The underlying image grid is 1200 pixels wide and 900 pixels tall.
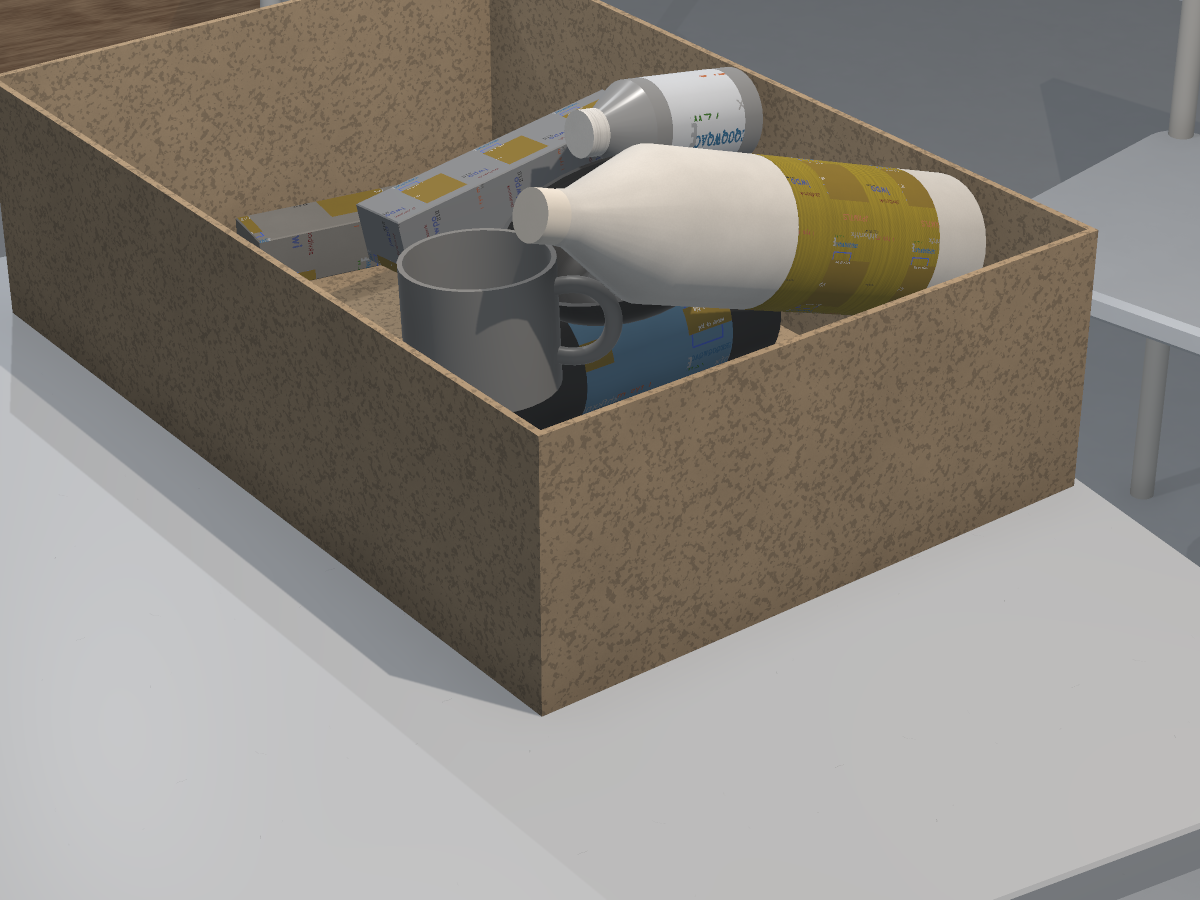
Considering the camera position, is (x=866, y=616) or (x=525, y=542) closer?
(x=525, y=542)

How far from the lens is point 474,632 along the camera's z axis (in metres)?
1.536

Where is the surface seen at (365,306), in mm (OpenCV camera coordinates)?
(-158, -97, 1921)

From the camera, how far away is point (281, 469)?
1.664 m

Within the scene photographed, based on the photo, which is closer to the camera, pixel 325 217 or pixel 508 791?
pixel 508 791

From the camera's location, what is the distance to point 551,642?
1.487 m

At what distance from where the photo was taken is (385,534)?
5.199 feet

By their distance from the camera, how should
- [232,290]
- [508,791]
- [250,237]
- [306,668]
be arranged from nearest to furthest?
[508,791]
[306,668]
[232,290]
[250,237]

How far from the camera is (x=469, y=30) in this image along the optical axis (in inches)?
81.11

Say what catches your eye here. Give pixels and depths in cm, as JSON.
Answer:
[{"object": "mug", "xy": [496, 321], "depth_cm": 155.2}]

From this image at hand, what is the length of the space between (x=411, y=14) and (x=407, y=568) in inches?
22.98

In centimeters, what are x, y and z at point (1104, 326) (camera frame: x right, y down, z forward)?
(66.6, -16.3, 375.2)

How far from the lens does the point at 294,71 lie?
1.979 metres

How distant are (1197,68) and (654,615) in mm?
1759

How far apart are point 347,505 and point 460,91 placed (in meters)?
0.553

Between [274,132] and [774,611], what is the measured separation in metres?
0.602

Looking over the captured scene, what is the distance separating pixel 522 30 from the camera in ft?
6.687

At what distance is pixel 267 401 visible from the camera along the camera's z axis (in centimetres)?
165.2
